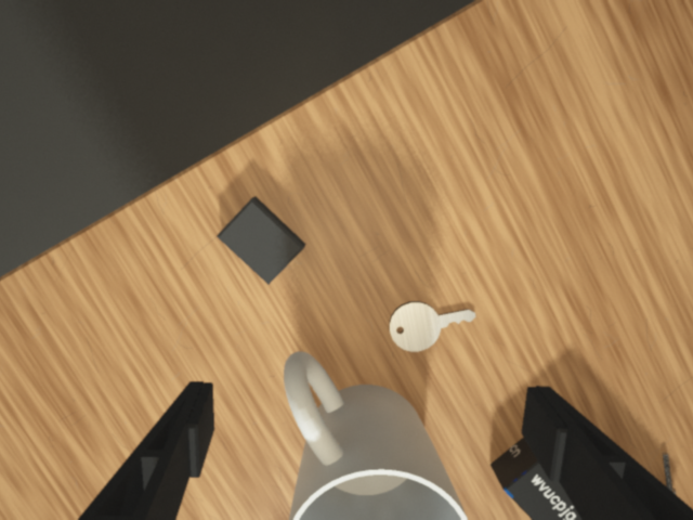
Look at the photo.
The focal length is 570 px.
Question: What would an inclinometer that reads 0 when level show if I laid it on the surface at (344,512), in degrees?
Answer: 86

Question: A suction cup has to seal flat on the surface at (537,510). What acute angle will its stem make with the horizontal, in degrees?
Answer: 90

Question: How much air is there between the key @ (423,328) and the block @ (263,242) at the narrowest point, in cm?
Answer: 5.8

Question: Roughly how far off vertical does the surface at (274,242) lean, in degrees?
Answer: 90

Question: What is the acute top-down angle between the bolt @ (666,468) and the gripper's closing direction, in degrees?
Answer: 77

